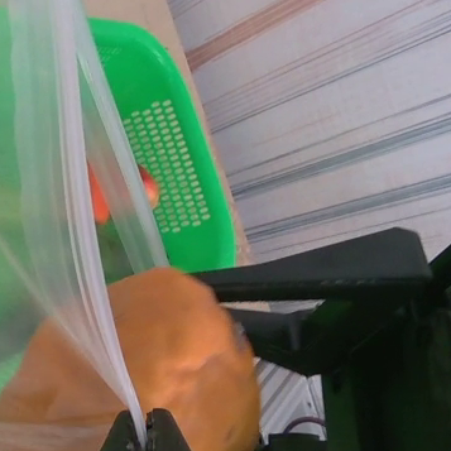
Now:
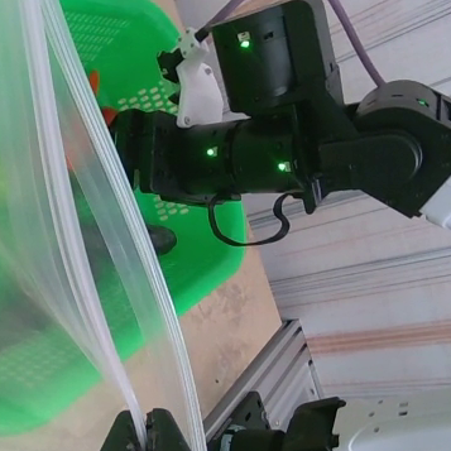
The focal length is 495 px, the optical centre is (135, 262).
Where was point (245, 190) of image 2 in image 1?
moved
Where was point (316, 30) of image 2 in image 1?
moved
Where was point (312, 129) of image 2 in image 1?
moved
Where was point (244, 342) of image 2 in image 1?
hidden
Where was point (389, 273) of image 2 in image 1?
hidden
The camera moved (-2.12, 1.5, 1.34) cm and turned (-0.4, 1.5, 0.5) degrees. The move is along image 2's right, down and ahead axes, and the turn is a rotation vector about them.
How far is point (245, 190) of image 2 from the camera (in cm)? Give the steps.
In image 1: it moved, so can't triangulate
Depth by eye ~ 37.3 cm
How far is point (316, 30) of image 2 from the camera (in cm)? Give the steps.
In image 1: it moved, so can't triangulate
Depth by eye ~ 30.0 cm
